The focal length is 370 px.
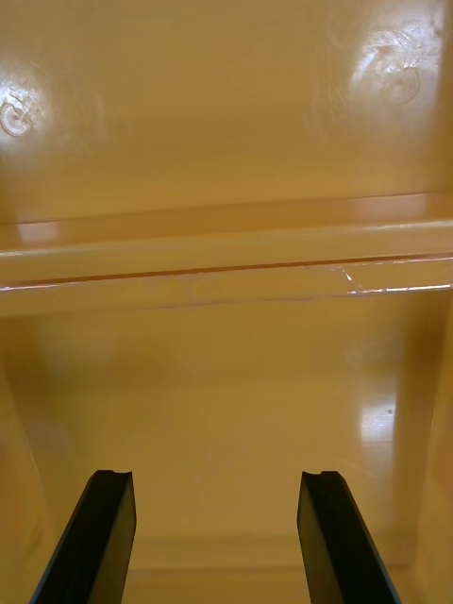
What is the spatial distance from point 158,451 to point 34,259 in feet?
0.59

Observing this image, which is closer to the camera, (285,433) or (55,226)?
(55,226)

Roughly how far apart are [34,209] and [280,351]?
179 millimetres

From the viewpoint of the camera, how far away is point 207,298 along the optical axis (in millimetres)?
171

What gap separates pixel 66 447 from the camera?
0.928ft

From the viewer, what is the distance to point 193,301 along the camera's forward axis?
6.77 inches

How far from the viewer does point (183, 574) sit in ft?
1.07

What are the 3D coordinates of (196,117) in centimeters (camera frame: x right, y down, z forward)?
(-1.2, -10.1, 20.3)

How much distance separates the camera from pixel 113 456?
285mm

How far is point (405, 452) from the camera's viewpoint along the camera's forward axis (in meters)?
0.28

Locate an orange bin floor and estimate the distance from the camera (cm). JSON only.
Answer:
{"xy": [226, 396], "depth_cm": 26.5}

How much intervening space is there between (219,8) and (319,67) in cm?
5.9

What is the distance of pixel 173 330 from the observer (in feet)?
0.81

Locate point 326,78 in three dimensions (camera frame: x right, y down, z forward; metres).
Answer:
(0.057, -0.118, 0.195)

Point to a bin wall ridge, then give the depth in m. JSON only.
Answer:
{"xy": [226, 255], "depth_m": 0.164}

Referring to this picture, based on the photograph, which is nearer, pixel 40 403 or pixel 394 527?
pixel 40 403

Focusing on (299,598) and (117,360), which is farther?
(299,598)

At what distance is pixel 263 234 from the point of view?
16.1cm

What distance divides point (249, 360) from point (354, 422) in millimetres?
93
